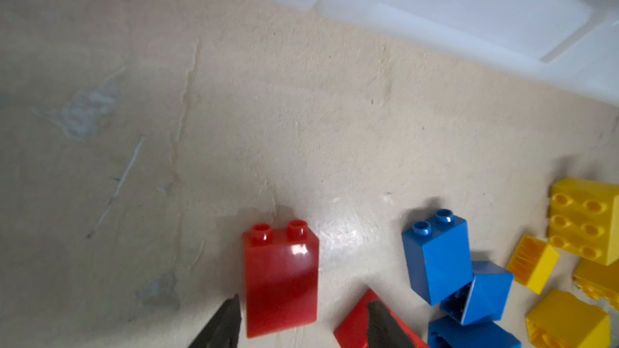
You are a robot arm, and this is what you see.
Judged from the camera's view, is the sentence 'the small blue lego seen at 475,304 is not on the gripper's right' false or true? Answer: False.
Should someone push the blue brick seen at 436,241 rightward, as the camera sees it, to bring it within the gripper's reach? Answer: No.
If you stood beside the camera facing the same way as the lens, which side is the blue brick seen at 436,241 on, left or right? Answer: Right.
